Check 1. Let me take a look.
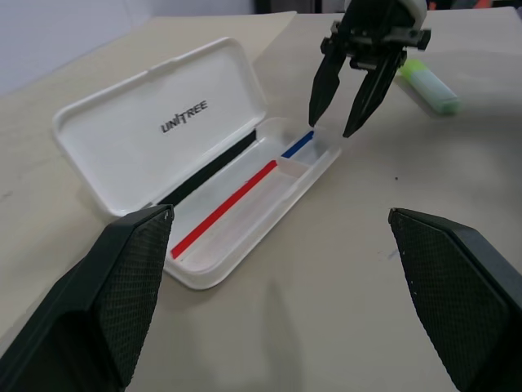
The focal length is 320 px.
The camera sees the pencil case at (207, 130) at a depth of 29.4 cm.
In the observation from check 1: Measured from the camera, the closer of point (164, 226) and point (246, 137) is point (164, 226).
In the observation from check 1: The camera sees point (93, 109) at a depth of 22.0 cm.
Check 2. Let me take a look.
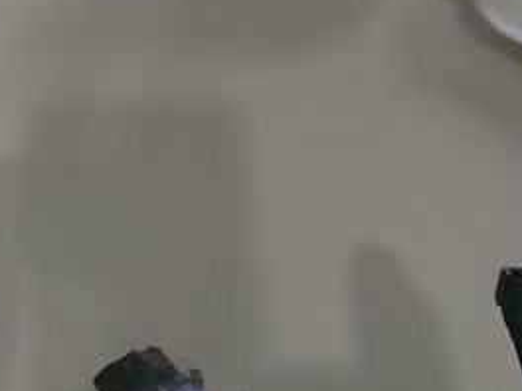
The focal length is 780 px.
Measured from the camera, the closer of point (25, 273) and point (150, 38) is point (25, 273).
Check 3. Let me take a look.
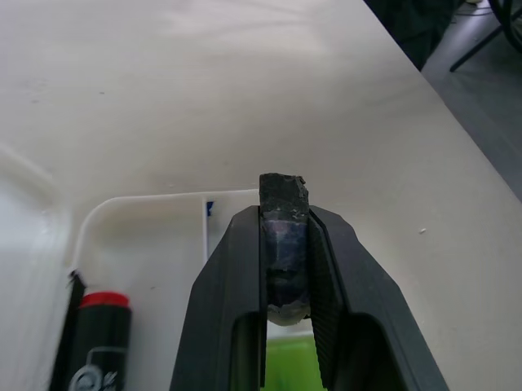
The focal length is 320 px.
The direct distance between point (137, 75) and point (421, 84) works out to 20.4 cm.
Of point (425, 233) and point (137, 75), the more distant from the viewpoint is point (137, 75).
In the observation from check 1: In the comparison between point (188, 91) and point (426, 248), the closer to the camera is point (426, 248).
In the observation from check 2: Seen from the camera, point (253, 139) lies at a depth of 18.5 cm.
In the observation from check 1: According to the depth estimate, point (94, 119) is 22.2 cm from the camera.
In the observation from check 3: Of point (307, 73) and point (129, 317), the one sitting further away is point (307, 73).
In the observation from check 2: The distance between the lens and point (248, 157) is 18.3 cm.
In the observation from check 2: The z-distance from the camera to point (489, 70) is 18.2 cm.
